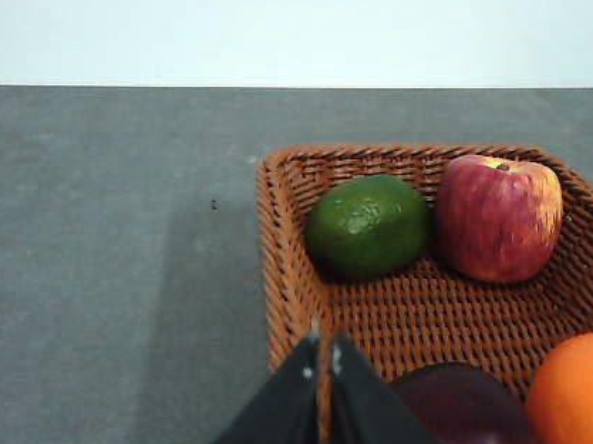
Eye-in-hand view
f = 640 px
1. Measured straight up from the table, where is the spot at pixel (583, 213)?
5.6 centimetres
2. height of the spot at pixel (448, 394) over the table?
6.9 centimetres
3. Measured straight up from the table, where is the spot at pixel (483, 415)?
6.8 centimetres
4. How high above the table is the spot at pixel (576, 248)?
3.9 centimetres
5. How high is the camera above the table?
22.4 centimetres
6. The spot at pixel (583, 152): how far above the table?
0.0 centimetres
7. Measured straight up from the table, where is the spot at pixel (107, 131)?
0.0 centimetres
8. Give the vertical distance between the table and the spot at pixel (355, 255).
3.9 centimetres
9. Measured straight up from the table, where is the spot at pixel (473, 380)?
6.9 centimetres
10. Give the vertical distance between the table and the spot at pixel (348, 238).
4.9 centimetres
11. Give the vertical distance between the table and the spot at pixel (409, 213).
5.4 centimetres
